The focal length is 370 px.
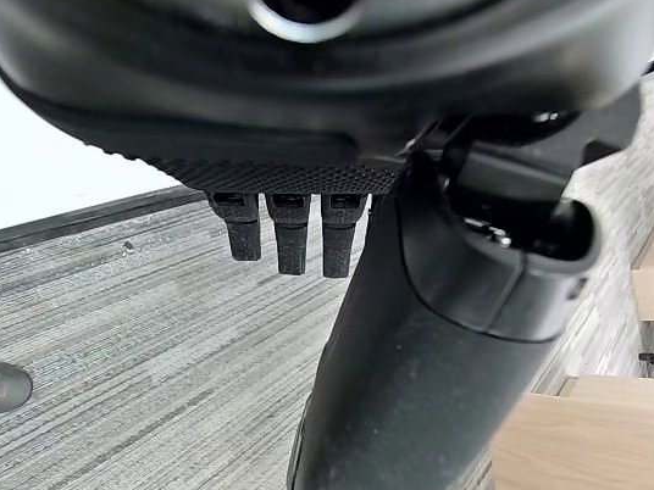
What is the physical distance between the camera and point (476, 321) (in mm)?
55

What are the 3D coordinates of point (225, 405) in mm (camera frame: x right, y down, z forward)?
(-186, 293, 661)

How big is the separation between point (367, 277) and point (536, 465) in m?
1.25

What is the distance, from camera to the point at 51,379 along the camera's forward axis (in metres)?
0.51

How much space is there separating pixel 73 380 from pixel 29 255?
19.1 centimetres

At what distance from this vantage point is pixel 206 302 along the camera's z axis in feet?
2.18

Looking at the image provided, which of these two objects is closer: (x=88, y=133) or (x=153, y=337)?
(x=88, y=133)

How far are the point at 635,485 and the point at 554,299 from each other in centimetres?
120.7

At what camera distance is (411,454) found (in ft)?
0.22

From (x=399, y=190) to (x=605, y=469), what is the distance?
3.983 ft

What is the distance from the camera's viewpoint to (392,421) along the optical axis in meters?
0.07

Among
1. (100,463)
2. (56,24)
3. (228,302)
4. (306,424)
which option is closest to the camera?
(56,24)

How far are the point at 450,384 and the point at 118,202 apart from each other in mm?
659

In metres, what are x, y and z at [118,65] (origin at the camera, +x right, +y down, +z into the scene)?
(-0.026, -0.023, 0.047)

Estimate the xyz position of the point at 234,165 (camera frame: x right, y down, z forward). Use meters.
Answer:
(-0.018, -0.016, 0.074)

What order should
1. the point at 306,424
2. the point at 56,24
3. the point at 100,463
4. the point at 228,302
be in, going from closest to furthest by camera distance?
the point at 56,24, the point at 306,424, the point at 100,463, the point at 228,302

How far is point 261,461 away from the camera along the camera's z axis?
2.273 ft

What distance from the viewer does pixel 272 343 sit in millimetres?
736

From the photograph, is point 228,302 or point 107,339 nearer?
point 107,339

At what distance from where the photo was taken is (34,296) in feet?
1.68

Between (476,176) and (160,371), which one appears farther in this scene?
(160,371)

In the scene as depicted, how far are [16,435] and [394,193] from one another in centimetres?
65.6

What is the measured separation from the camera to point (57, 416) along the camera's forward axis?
51.2cm
